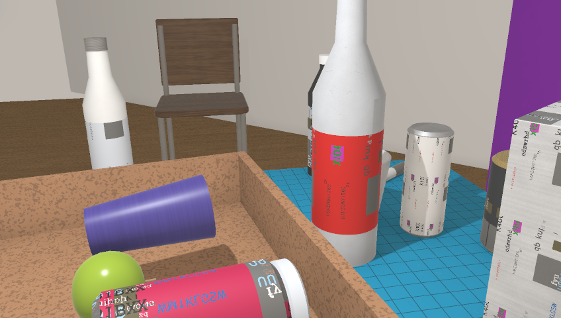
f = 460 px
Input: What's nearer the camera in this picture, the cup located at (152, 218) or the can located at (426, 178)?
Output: The cup.
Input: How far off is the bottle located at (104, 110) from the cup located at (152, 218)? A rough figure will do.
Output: Roughly 11in.
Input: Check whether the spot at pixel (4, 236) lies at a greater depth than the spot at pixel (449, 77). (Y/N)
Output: N.
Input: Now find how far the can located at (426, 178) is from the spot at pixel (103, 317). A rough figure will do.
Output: Roughly 15in.
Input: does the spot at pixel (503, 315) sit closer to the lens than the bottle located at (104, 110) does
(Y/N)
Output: Y.
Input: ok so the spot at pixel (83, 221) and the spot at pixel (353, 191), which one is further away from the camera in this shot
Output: The spot at pixel (83, 221).
